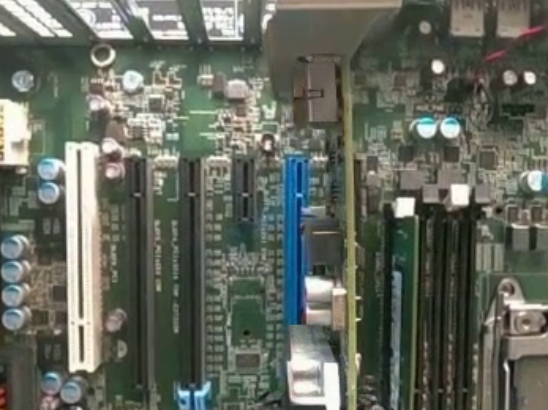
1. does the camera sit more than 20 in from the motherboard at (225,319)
Nope
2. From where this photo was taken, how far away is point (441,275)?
I'd estimate 246 mm.
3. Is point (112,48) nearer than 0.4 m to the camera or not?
Yep
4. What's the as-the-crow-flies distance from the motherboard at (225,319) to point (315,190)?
That's roughly 62 mm.
